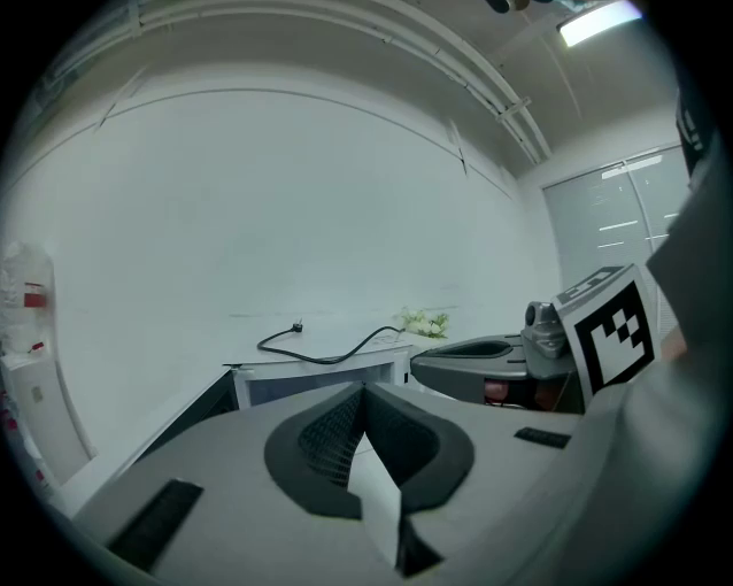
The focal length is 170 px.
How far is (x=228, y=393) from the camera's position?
0.610 ft

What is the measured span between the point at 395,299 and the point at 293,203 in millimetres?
550

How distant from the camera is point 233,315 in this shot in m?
0.47

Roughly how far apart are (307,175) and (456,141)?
1406mm

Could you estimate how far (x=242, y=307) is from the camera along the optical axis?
48.8cm

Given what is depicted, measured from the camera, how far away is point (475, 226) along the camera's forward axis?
1.03m

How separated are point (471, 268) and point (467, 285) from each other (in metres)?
0.13

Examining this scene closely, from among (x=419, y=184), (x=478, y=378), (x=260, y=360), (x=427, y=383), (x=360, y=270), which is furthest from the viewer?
(x=419, y=184)

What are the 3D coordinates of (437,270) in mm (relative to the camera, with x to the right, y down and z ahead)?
(357, -114, 835)

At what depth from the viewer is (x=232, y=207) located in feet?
1.59

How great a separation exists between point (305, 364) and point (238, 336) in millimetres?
368

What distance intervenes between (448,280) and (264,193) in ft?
3.03

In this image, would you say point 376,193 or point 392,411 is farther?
point 376,193

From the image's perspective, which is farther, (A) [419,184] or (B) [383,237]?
(A) [419,184]

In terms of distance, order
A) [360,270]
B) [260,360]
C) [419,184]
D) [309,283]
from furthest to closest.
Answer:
[419,184] → [360,270] → [309,283] → [260,360]

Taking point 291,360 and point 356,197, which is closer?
point 291,360

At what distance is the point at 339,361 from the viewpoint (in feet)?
0.92

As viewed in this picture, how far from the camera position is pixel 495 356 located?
0.12 metres

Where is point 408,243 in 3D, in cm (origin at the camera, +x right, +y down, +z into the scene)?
(19.3, -23.1, 77.1)

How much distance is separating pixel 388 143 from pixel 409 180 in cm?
26.7

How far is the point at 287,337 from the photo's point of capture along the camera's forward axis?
47.5 cm

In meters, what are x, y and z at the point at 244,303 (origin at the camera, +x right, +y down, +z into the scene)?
(-0.392, 0.035, 0.490)

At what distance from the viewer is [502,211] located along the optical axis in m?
1.30
